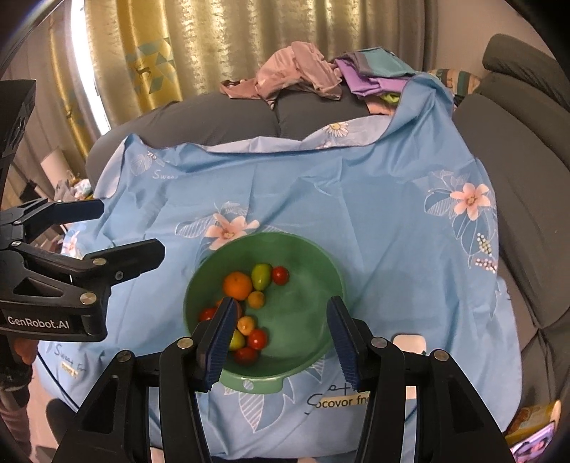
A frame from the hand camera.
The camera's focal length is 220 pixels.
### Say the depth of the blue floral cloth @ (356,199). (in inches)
approx. 18.4 in

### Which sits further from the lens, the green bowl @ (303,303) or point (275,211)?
point (275,211)

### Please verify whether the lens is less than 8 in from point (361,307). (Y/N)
N

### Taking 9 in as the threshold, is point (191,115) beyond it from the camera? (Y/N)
Y

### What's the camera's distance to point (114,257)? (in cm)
approx. 8.5 cm

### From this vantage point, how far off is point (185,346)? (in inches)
approx. 2.8 in

